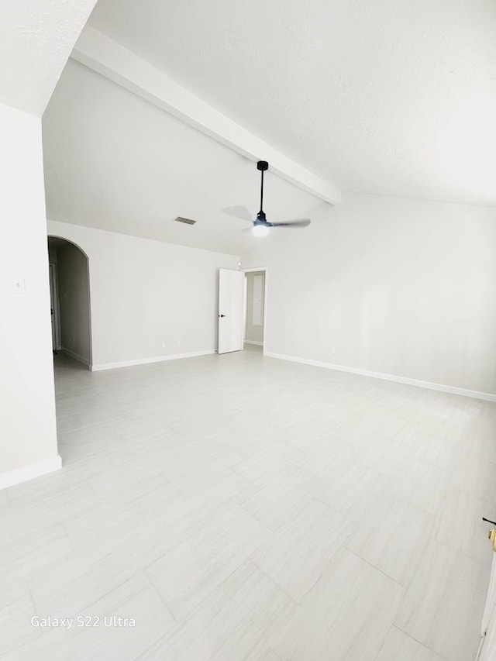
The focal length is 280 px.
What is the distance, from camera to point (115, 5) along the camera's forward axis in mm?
1832

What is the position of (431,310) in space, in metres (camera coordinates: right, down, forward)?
(2.98, -0.33, 4.55)

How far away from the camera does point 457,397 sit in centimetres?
428

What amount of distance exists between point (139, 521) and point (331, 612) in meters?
1.17

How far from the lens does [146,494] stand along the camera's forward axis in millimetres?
1988

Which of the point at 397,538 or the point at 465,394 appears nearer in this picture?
the point at 397,538

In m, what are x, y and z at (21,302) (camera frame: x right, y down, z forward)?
(-1.62, -0.20, 2.00)

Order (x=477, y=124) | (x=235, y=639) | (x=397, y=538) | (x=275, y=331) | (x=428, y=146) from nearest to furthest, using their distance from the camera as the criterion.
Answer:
(x=235, y=639) → (x=397, y=538) → (x=477, y=124) → (x=428, y=146) → (x=275, y=331)

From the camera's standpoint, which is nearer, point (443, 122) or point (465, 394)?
point (443, 122)

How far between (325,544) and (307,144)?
12.4 ft

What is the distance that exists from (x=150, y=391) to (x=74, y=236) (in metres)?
2.94

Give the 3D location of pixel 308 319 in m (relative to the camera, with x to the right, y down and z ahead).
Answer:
(1.33, -0.24, 6.11)

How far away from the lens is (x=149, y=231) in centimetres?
530

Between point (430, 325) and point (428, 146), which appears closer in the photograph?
point (428, 146)

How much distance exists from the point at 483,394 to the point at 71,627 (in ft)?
17.1

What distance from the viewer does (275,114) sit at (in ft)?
8.95

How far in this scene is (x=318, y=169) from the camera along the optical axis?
413 centimetres

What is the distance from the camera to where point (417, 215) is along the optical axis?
4.55 m

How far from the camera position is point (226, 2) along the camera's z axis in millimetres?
1621

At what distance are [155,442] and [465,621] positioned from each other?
7.76ft

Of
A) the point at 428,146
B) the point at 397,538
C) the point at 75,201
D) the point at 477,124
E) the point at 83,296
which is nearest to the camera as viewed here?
the point at 397,538

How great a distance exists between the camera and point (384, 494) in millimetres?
2068

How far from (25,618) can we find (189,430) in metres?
1.78
